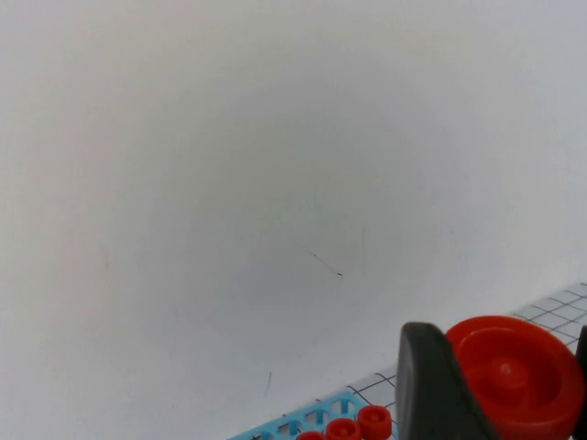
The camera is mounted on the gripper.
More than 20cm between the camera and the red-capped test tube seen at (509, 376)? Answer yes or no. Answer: no
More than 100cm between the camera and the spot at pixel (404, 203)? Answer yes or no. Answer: no
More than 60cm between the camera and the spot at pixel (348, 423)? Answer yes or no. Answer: no
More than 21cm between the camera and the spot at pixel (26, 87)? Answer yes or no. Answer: yes
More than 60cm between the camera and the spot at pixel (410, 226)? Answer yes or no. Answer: yes
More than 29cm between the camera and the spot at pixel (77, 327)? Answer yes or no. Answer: yes
